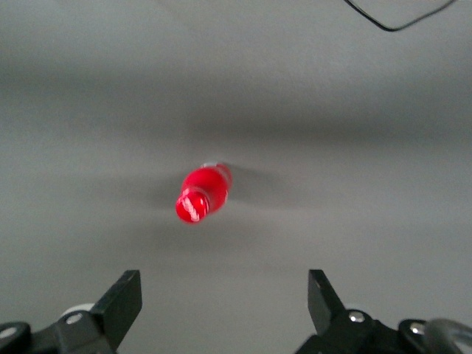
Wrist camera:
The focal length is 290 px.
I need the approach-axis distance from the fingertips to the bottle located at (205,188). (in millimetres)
129 mm

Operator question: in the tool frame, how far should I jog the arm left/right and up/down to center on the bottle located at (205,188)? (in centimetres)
2.4 cm to the left, then 2.6 cm up

